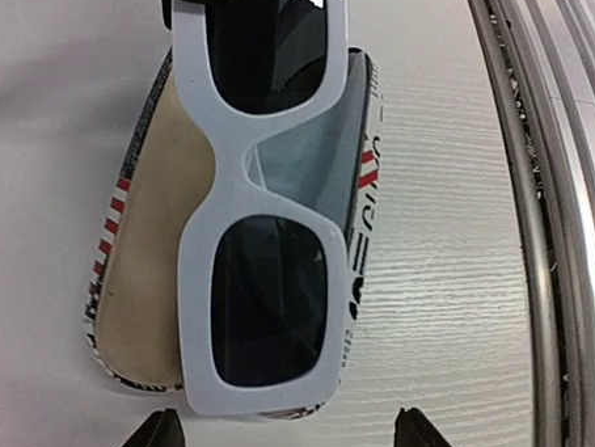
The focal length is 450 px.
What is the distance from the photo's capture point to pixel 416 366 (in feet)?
0.623

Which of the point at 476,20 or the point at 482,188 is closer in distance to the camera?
the point at 482,188

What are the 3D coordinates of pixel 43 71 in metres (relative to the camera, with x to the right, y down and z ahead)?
(-0.152, -0.090, 0.228)

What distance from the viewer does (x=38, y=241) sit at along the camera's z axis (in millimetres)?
197

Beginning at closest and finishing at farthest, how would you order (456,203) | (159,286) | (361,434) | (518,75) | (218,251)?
1. (218,251)
2. (159,286)
3. (361,434)
4. (456,203)
5. (518,75)

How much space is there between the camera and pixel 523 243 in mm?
211

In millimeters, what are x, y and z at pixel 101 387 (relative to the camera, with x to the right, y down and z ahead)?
(-87, 74, 179)

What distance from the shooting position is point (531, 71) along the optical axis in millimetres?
238

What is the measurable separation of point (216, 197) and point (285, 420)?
117mm

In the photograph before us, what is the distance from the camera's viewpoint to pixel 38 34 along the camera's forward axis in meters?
0.237

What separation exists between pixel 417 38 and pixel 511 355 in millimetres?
186

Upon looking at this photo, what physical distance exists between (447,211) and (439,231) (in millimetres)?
12

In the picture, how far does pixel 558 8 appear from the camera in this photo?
25.5cm

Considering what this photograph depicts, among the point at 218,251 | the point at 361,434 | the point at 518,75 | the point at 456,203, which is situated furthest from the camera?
the point at 518,75

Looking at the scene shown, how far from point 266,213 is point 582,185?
19.3 cm

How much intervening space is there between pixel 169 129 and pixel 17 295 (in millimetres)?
116

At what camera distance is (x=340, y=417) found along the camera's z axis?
0.596 feet

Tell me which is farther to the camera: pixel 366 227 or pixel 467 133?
pixel 467 133

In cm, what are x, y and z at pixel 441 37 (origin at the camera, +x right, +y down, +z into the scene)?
(8.9, -11.3, 24.9)

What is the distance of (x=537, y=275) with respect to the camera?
0.674 ft

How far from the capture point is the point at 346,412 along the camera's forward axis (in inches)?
7.19

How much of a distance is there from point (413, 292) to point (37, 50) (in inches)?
10.23

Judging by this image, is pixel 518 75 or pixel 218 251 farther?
pixel 518 75
